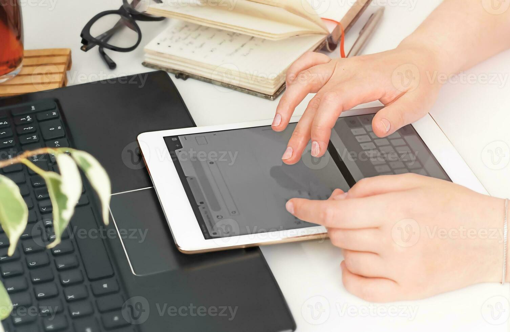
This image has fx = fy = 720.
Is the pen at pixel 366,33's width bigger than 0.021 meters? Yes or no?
no
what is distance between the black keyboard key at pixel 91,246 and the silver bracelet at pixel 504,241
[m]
0.240 meters
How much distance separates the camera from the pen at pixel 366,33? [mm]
578 millimeters
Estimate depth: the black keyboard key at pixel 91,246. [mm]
405 millimeters
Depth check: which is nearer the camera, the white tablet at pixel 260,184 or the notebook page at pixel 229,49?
the white tablet
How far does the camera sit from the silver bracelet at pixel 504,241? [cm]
42.3 centimeters
